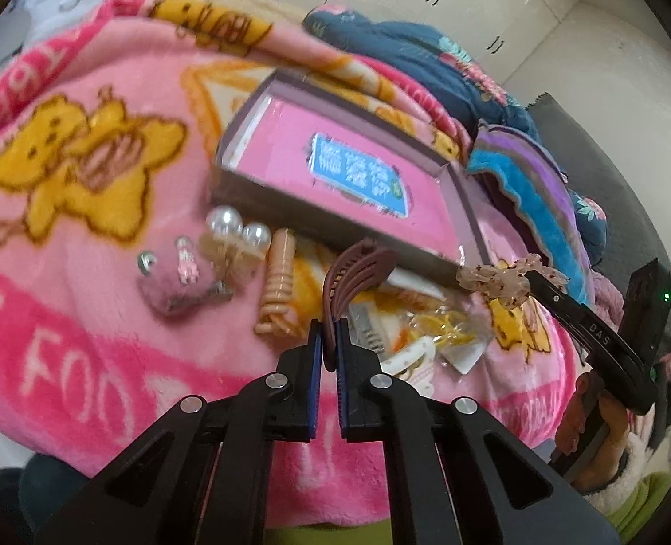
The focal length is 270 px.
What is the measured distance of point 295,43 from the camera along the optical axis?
328mm

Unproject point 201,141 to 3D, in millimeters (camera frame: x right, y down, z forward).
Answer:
(-125, -122, 213)

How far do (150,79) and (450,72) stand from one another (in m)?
0.645

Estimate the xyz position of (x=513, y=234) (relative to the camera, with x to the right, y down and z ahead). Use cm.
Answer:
(35.8, -7.3, 45.9)

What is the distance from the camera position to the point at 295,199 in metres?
0.179

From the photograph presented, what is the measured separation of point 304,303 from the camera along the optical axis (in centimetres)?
19.0

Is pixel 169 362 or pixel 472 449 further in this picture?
pixel 169 362

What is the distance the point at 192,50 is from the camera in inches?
10.36

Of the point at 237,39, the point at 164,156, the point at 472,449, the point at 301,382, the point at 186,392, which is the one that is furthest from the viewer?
the point at 237,39

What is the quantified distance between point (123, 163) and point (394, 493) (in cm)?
25.3

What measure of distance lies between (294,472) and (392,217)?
25.5 cm

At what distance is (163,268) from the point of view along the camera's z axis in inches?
4.79

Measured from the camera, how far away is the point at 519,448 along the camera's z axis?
0.045 meters

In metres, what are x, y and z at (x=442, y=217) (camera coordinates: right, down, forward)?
(0.150, -0.076, 0.355)

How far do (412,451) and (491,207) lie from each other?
0.528 m

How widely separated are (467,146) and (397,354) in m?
0.554

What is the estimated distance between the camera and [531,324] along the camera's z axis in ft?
1.185

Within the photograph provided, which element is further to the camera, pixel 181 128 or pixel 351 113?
pixel 351 113

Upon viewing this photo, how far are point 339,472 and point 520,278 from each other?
211mm

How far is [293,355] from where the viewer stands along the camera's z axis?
0.299ft

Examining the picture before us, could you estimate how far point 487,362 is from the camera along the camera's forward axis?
26.1 centimetres

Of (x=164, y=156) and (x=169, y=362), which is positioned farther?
(x=164, y=156)

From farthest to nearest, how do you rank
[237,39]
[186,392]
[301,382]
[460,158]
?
1. [460,158]
2. [237,39]
3. [186,392]
4. [301,382]
